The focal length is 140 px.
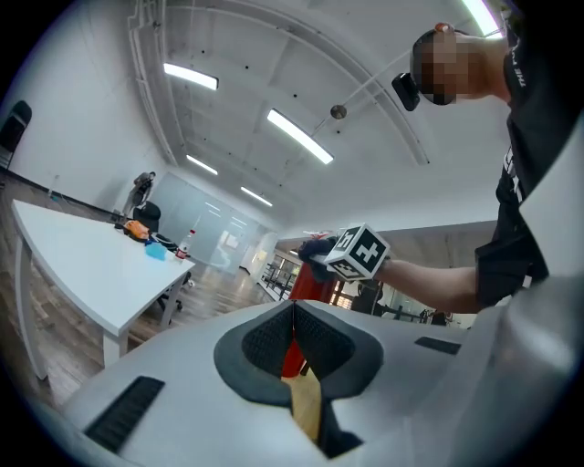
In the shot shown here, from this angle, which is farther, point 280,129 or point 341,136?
point 280,129

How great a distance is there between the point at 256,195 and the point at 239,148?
5.409ft

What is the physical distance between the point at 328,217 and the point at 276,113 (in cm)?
270.0

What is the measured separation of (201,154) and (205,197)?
1715mm

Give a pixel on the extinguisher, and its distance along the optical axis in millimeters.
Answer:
(304, 285), 395 millimeters

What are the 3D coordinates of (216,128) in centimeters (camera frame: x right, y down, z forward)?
(-222.6, -308.6, 317.2)

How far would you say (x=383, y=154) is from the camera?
224.6 cm

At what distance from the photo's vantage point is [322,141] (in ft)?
8.734

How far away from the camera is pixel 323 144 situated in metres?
2.730

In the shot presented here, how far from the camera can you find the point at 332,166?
3206mm

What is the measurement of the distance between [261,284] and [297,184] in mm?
3986

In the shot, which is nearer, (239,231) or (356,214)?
(356,214)

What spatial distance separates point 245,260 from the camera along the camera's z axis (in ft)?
18.628

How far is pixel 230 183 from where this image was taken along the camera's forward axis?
5.223 m

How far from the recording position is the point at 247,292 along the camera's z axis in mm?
3648

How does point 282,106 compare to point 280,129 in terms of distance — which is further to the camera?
point 280,129

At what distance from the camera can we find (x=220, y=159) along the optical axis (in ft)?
14.342

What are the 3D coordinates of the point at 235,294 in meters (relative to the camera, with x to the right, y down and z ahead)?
(-1.366, 1.474, 3.031)
